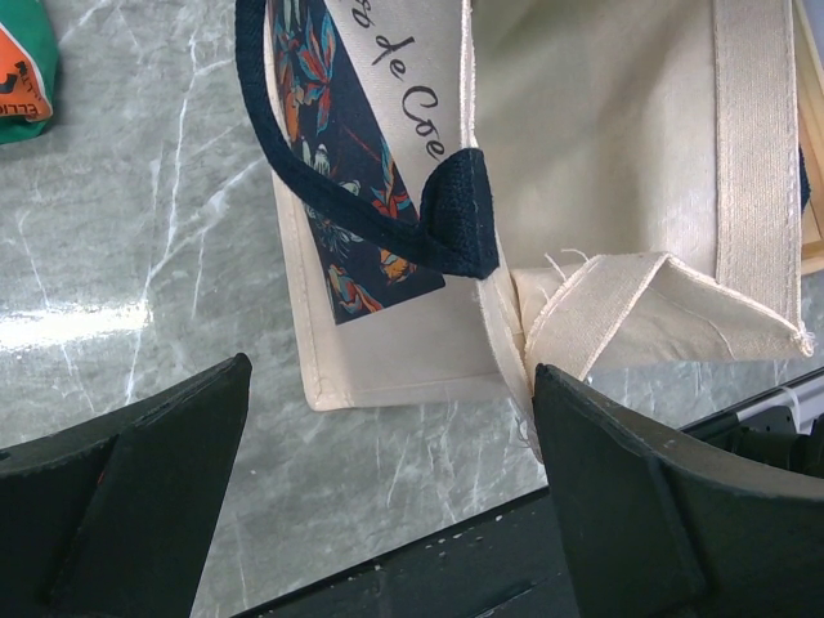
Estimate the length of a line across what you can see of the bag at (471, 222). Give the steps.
Actual size ≈ 29.2 cm
Endpoints: (280, 222), (798, 222)
Size in pixels = 798 − 280 = 518 px
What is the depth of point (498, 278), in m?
0.151
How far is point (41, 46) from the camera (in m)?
0.281
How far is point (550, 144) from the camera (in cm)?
31.1
